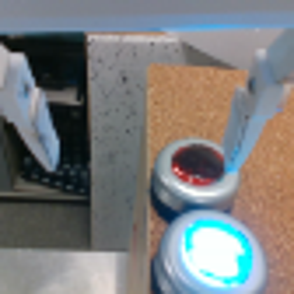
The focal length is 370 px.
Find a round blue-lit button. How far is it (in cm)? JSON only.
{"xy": [204, 250], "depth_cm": 22.3}
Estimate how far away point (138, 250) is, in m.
0.398
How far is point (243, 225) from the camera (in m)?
0.239
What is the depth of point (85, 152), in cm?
201.2
